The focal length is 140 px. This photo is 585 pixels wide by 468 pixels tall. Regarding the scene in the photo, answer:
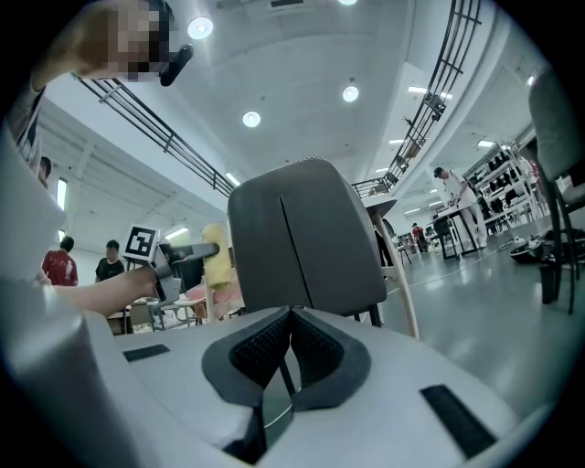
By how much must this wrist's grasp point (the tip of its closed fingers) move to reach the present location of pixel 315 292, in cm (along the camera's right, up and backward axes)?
(6.9, -8.2, -21.9)

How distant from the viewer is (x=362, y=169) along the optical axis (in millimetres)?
7547

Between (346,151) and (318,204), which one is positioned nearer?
(318,204)

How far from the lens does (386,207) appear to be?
1.955ft

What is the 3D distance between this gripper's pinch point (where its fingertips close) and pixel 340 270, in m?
0.25

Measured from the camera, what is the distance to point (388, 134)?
4.97 m

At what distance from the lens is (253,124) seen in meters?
3.53

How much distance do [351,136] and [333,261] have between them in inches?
310.42

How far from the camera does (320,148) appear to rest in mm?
6241

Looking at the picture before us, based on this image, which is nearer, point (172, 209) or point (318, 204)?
point (318, 204)

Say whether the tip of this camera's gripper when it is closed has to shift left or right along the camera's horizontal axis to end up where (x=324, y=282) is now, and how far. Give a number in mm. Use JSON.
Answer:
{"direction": "right", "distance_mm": 91}

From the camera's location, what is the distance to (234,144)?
4757 millimetres

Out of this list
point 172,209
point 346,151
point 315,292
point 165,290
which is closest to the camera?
point 165,290

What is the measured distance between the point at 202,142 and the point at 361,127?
6.83 m

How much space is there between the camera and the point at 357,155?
7.02 meters

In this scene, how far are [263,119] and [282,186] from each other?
5.82 metres

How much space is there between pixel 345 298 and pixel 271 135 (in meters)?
6.52

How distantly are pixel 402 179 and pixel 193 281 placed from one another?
6.40 m

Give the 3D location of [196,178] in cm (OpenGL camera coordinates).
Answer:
(-208.4, 131.7, -259.2)

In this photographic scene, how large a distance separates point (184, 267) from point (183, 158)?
3763mm

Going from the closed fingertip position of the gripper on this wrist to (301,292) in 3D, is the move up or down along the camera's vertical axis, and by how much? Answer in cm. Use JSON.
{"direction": "down", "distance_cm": 8.5}

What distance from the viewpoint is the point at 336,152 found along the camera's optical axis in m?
6.61

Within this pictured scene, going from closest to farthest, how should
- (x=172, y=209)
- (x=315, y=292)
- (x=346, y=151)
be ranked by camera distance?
(x=315, y=292) → (x=172, y=209) → (x=346, y=151)

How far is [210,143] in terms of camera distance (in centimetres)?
394.1

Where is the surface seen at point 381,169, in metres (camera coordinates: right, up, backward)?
(6.169, 4.629, -7.803)

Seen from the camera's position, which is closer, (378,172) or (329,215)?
(329,215)

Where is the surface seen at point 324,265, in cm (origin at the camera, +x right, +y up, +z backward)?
(8.2, -6.8, -32.8)
